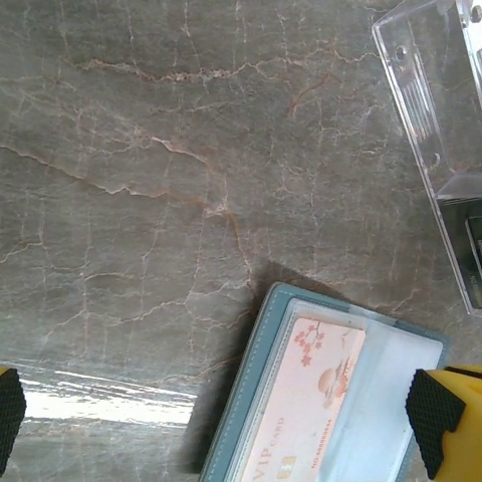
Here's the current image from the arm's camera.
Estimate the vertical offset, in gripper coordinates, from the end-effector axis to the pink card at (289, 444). 9.9 centimeters down
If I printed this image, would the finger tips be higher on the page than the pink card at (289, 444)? yes
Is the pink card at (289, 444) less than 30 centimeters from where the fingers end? yes
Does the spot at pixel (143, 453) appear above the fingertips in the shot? no
